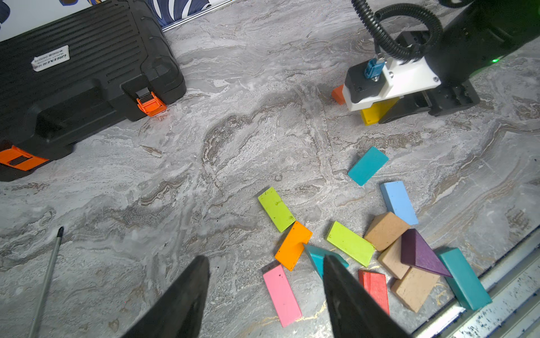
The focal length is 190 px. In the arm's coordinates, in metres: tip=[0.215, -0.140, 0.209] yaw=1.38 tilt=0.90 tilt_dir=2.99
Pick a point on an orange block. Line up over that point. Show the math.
Orange block: pixel (289, 252)
Where the gripper would land: (273, 256)
Error right in the image ≈ 0.023 m
Error up in the image ≈ 0.006 m
Image right, in the arm's axes = (cos(yaw), sin(yaw)) = (cos(1.38), sin(1.38)) = (0.190, 0.982)
Image up, in the arm's axes = (-sin(yaw), cos(yaw)) = (-0.982, 0.190)
Move = error right × image right + error up × image up = 0.023 × (0.190, 0.982) + 0.006 × (-0.982, 0.190) = (-0.002, 0.024) m
Target = tip + move = (0.215, -0.140) + (-0.002, 0.024) = (0.213, -0.116) m
Length of the move = √((-0.002)² + 0.024²) = 0.024 m
Lined up already (within 0.02 m)? 0.024 ≥ 0.02, so no
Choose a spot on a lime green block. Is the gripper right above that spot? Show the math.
Lime green block: pixel (342, 237)
Where the gripper would land: (273, 256)
Error right in the image ≈ 0.098 m
Error up in the image ≈ 0.024 m
Image right, in the arm's axes = (cos(yaw), sin(yaw)) = (cos(1.38), sin(1.38)) = (0.190, 0.982)
Image up, in the arm's axes = (-sin(yaw), cos(yaw)) = (-0.982, 0.190)
Move = error right × image right + error up × image up = 0.098 × (0.190, 0.982) + 0.024 × (-0.982, 0.190) = (-0.005, 0.101) m
Target = tip + move = (0.215, -0.140) + (-0.005, 0.101) = (0.210, -0.039) m
Length of the move = √((-0.005)² + 0.101²) = 0.101 m
Lined up (within 0.02 m)? 0.101 ≥ 0.02, so no
